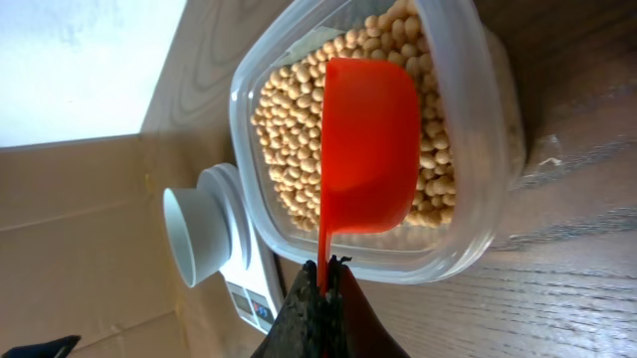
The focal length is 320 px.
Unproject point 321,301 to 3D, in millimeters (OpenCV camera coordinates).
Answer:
(2, 30, 77)

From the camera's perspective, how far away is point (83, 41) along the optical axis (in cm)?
49.8

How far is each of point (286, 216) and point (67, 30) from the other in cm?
49.1

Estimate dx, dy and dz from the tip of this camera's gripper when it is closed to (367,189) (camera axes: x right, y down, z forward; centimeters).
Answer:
(1.6, -3.1, 0.4)

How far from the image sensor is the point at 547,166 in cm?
13.9

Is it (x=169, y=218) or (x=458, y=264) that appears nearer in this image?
(x=458, y=264)

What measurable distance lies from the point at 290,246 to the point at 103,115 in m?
0.867

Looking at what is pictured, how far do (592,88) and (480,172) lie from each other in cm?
7.7

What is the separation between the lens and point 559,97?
0.429 ft

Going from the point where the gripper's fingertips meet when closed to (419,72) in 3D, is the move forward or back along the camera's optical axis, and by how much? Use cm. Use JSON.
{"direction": "forward", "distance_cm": 2.8}

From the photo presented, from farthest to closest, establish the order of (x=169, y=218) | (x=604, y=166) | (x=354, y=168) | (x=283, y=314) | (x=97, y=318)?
(x=97, y=318) > (x=169, y=218) > (x=604, y=166) > (x=354, y=168) > (x=283, y=314)

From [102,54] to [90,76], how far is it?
0.311 feet

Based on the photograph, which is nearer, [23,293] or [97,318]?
[23,293]

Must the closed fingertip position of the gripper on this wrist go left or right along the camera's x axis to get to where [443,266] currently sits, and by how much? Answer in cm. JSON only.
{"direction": "right", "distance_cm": 4.1}

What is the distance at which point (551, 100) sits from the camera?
0.133m

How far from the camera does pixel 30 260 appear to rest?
0.909 meters

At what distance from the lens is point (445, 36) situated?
0.089 meters

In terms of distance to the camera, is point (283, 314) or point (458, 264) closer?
point (283, 314)

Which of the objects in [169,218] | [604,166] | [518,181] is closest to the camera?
[604,166]

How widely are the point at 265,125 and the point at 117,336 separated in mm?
1117

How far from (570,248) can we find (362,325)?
12.4 cm

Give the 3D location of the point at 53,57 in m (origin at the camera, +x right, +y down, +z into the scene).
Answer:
(-0.429, -0.197, 0.523)

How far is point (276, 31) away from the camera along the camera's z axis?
0.157 metres

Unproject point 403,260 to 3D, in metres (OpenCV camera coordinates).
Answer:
(0.033, 0.031, 0.120)

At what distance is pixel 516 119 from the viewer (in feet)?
0.458

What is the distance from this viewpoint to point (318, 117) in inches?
6.74

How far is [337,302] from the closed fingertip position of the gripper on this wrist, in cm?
2.5
